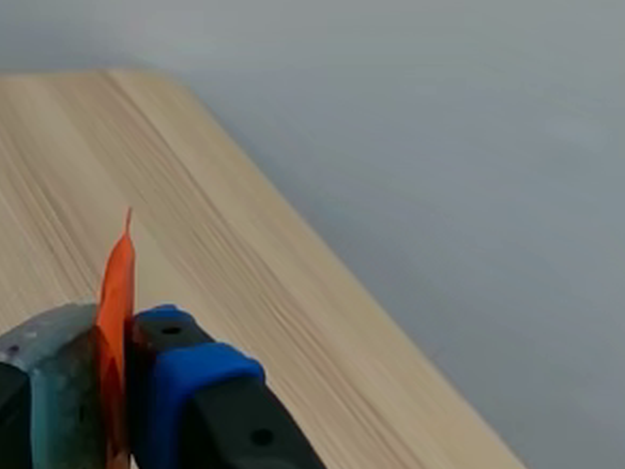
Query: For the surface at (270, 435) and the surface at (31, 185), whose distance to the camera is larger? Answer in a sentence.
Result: Measured from the camera, the farther of the surface at (270, 435) and the surface at (31, 185) is the surface at (31, 185).
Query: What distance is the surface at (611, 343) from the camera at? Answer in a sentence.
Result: Along the camera's viewing axis, the surface at (611, 343) is 108 centimetres out.
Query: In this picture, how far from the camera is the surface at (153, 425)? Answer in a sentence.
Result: Along the camera's viewing axis, the surface at (153, 425) is 11 centimetres out.
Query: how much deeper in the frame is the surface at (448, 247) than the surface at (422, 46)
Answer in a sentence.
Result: Subtracting the depth of the surface at (422, 46) from that of the surface at (448, 247) gives 14 centimetres.
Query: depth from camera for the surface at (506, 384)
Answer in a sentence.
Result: Looking through the camera, the surface at (506, 384) is about 112 centimetres away.
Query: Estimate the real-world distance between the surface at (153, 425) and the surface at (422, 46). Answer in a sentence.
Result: The segment joining the surface at (153, 425) and the surface at (422, 46) has a length of 78 centimetres.
